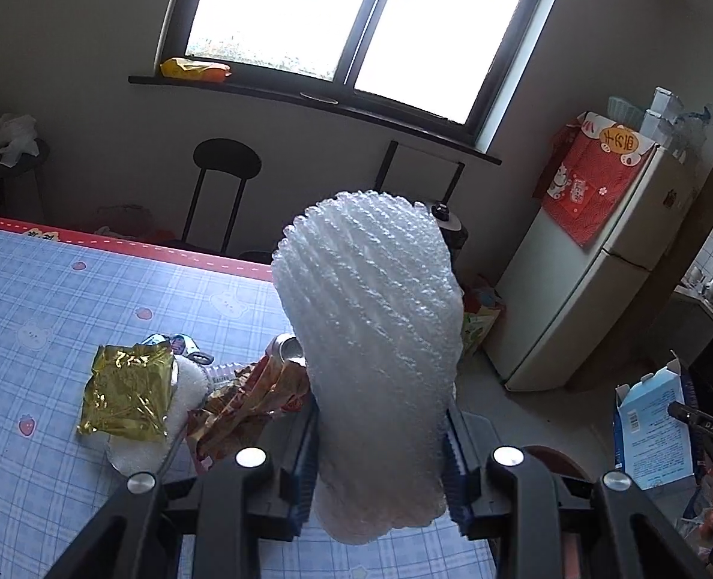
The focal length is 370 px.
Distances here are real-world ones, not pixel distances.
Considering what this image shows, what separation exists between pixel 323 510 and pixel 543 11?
1874 mm

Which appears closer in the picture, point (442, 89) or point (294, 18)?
point (294, 18)

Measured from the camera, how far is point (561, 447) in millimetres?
1475

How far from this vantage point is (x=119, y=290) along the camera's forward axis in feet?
1.661

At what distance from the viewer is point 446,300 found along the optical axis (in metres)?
0.099

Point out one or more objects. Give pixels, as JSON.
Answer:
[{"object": "checked tablecloth", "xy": [18, 303]}, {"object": "white foam net sleeve", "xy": [371, 345]}]

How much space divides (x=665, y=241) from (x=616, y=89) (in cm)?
83.1

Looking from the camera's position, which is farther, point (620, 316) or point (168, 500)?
point (620, 316)

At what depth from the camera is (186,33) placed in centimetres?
100.9

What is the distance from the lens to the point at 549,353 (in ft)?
5.073

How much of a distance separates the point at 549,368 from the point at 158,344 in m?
1.759

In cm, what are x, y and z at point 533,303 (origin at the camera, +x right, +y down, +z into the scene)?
(82.3, 6.2, 159.2)

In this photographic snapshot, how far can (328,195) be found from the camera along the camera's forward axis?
1488mm

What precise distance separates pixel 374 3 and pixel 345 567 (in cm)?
162.0

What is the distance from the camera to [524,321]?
5.344 ft

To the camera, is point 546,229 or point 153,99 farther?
point 546,229

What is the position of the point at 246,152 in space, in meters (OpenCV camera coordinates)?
(-0.358, -0.441, 1.100)

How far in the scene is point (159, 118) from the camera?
3.578 feet
